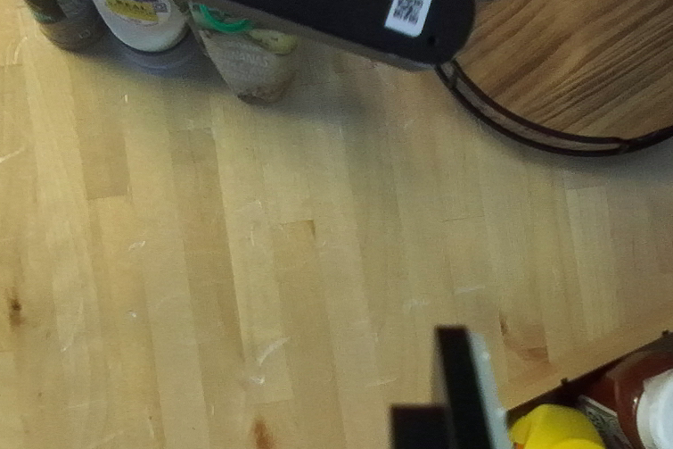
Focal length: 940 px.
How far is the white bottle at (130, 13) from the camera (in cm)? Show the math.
True span: about 5.4 cm
Endpoints: (92, 0), (186, 32)
Span in pixels = sqrt((186 - 92)^2 + (32 - 0)^2) = 99 px
Depth = focal length * true span / span in pixels = 940 * 5.4 / 99 = 51.3 cm
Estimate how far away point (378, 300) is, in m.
0.607
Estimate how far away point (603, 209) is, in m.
0.623
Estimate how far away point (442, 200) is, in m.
0.614
